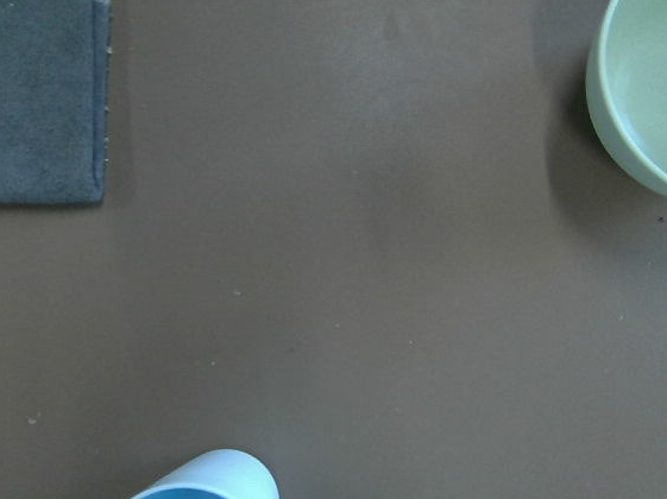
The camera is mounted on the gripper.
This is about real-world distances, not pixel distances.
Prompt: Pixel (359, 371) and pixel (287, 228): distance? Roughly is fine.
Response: 9cm

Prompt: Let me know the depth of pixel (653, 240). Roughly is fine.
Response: 30cm

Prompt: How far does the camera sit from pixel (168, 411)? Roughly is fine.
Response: 30cm

